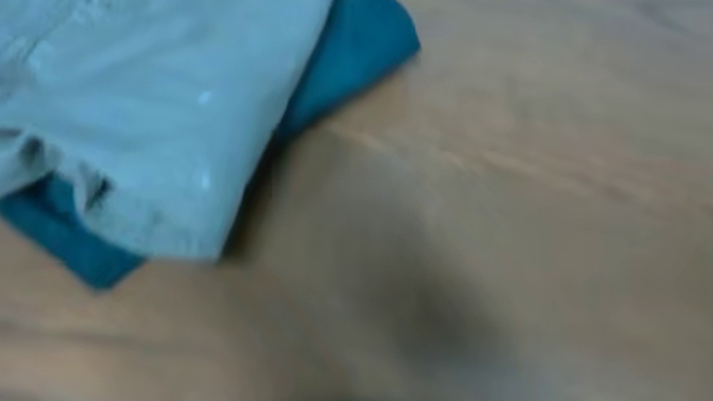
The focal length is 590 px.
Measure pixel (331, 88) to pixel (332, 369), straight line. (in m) 0.195 meters
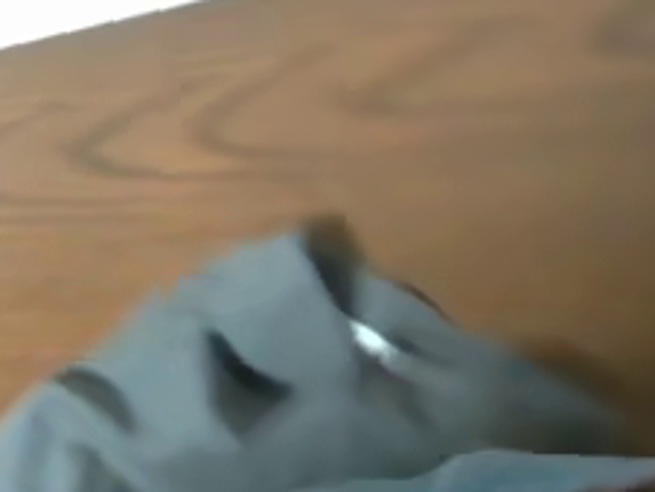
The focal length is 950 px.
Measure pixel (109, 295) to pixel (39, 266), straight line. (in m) 0.061 meters
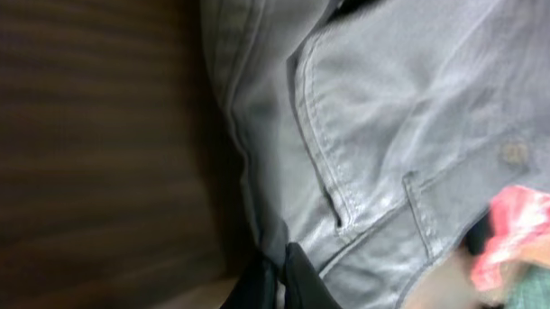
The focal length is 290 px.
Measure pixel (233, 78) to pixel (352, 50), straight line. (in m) 0.058 meters
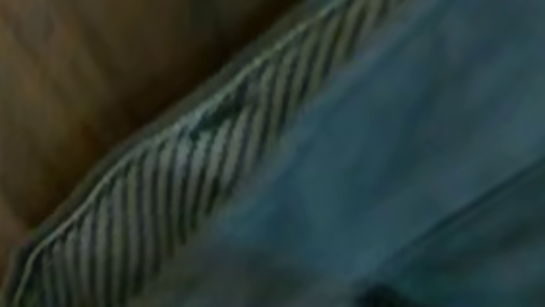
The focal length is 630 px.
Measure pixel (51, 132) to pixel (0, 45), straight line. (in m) 0.014 meters
